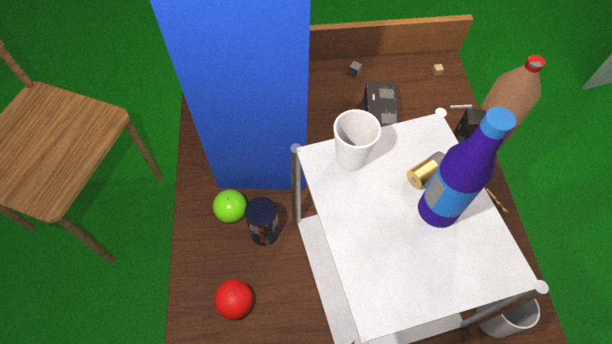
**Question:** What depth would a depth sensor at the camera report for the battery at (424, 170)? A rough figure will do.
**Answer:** Roughly 0.64m.

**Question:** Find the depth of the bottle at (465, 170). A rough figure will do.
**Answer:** 0.50m.

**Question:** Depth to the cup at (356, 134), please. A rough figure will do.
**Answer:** 0.67m.

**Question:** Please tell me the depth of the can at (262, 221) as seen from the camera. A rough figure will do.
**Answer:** 0.84m or so.

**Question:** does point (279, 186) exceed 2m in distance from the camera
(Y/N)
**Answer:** N

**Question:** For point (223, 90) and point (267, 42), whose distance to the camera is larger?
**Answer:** Probably point (223, 90).

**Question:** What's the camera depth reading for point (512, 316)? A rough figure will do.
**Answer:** Roughly 0.88m from the viewpoint.

